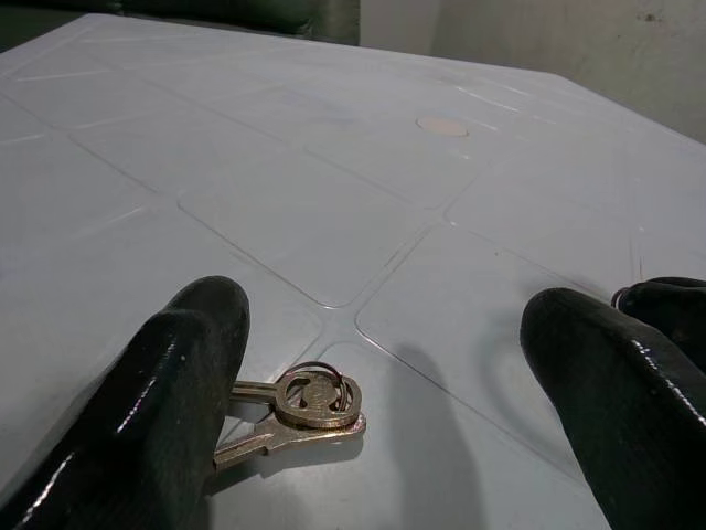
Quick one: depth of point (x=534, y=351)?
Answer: Approximately 9.8 centimeters
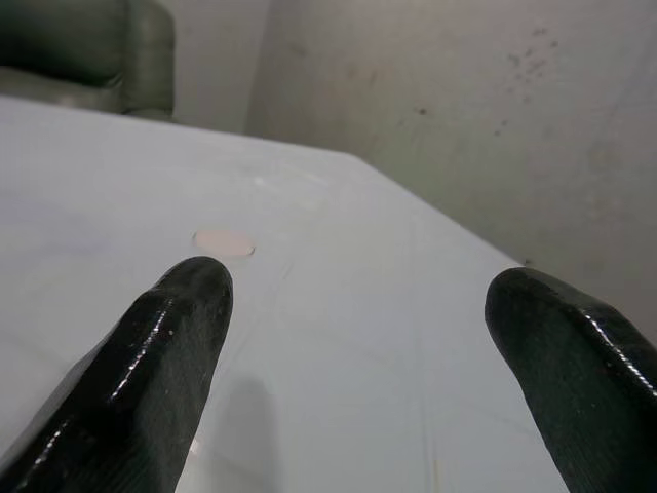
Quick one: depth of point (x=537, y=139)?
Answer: Approximately 81.4 centimeters
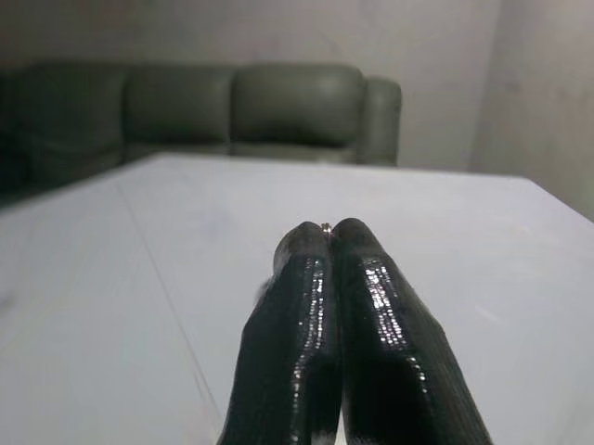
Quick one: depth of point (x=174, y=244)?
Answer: Approximately 40.7 centimeters
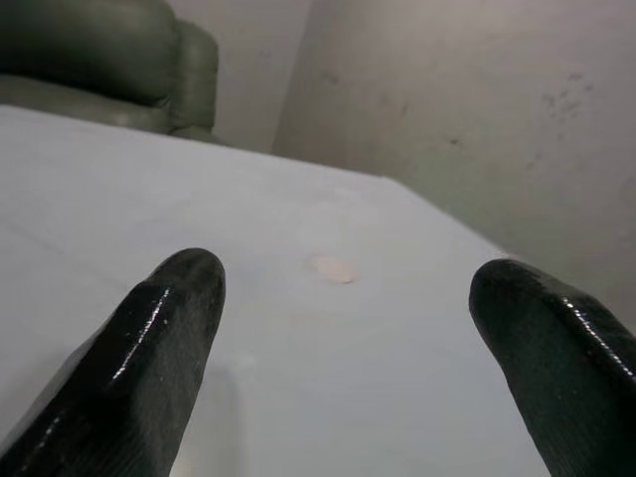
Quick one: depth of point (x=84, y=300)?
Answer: Approximately 23.0 centimeters
